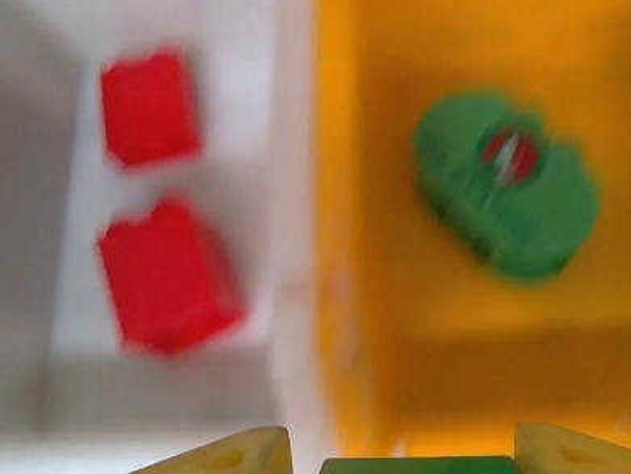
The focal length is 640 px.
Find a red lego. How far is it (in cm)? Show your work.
Position in the image: (151, 117)
Edge pixels: (139, 59), (157, 160)
Size in pixels = sqrt((157 - 139)^2 + (160 - 59)^2) = 103 px
Physical size: about 3.9 cm
Distance from the camera = focal length * physical size / size in pixels = 640 * 3.9 / 103 = 24.2 cm
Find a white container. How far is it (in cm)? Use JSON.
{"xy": [7, 401], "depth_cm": 20.2}
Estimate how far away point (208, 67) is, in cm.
25.1
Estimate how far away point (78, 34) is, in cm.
23.1
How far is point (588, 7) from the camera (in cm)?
22.7
